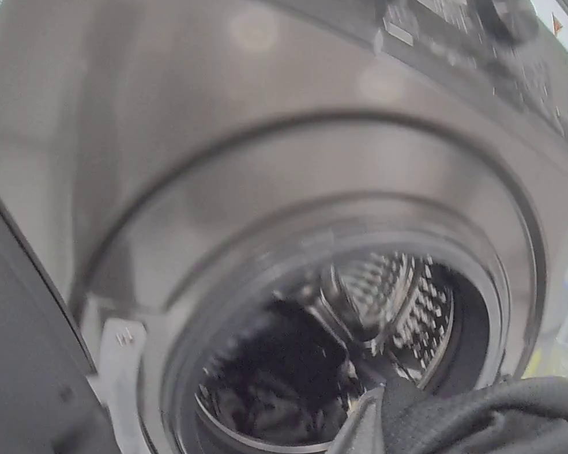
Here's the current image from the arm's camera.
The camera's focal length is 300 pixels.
Give me the direct distance from the surface at (259, 291) to the surface at (425, 11). In meters, please. 0.191 m
The surface at (244, 71) and the surface at (186, 263): which is further from the camera? the surface at (186, 263)
Depth comparison between the surface at (358, 53) and the surface at (259, 291): which is farther? the surface at (259, 291)
Order the surface at (145, 424) and the surface at (277, 103) by distance to the camera: which is closest? the surface at (277, 103)
I want to know how far the surface at (425, 11) is from the camera. In meters, please. 0.137 m
